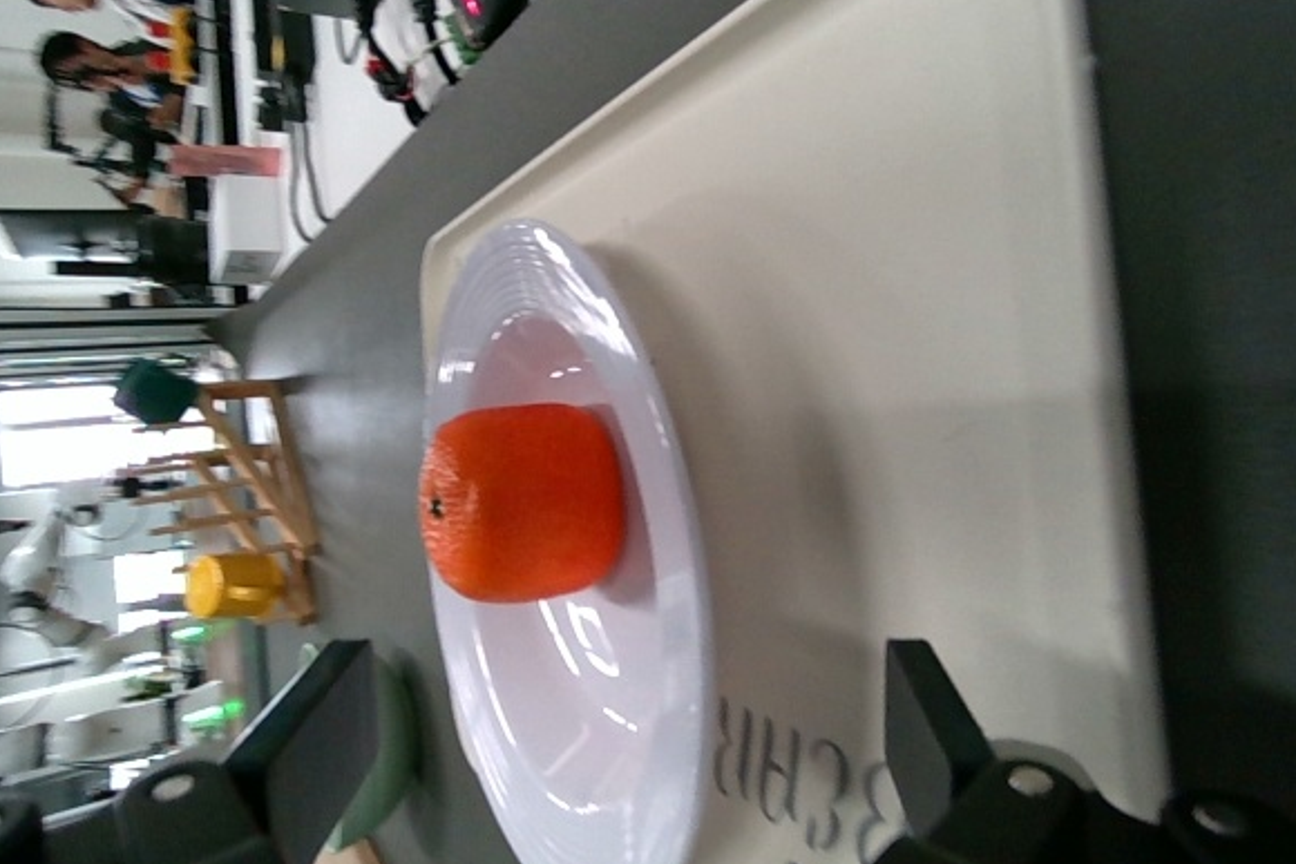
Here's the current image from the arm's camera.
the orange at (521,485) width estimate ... 68 millimetres
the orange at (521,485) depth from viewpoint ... 271 millimetres
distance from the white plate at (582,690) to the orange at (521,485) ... 113 millimetres
